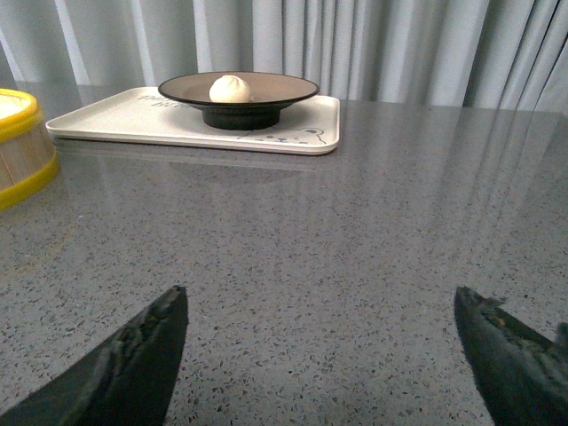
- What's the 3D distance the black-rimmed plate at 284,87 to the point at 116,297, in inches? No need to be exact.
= 18
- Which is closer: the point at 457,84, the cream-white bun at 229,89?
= cream-white bun at 229,89
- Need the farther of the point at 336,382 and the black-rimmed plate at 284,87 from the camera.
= black-rimmed plate at 284,87
